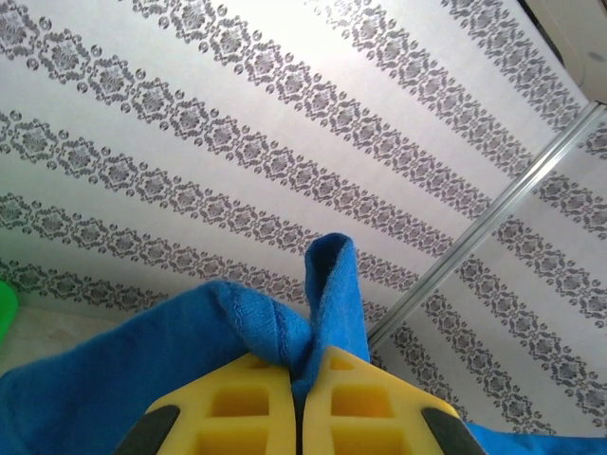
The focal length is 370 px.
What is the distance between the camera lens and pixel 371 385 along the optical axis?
72 mm

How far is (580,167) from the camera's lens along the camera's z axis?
83.2 cm

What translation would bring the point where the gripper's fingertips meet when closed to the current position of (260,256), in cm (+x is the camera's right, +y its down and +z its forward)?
(-8.1, 2.2, 71.9)

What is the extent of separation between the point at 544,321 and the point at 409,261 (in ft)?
1.064

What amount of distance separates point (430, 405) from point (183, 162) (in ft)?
2.049

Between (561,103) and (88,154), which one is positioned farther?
(561,103)

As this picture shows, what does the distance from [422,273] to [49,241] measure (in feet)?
2.870

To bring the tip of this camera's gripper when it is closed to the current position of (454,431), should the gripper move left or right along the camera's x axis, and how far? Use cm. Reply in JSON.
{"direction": "right", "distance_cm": 2.4}

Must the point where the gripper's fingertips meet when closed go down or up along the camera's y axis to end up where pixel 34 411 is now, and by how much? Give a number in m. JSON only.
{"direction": "down", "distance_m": 0.036}

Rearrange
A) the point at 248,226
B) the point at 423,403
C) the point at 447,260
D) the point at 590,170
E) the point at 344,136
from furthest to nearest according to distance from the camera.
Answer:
the point at 447,260, the point at 590,170, the point at 248,226, the point at 344,136, the point at 423,403

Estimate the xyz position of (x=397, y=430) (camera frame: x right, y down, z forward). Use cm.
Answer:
(1.6, 3.2, 5.9)

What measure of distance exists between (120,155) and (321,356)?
603mm

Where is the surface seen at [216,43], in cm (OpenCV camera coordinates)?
(-11.7, -27.3, 53.9)

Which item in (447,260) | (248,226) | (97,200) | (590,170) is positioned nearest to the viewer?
(97,200)

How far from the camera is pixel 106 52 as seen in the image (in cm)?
50.3

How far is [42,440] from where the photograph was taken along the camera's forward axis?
14.5cm

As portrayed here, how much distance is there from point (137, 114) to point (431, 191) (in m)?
0.628

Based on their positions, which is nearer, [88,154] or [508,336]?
[88,154]

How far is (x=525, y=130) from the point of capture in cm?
83.0

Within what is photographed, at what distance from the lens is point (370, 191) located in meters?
0.799

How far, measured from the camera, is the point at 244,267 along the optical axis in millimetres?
819

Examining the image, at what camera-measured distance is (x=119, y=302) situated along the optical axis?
76.7 centimetres

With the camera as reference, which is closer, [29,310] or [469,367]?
[29,310]

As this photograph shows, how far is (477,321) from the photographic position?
905 millimetres

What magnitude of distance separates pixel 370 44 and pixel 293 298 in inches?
23.10

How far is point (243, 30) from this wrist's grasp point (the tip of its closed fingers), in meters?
0.558

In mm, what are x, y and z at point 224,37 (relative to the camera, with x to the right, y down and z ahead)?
(-106, -280, 537)
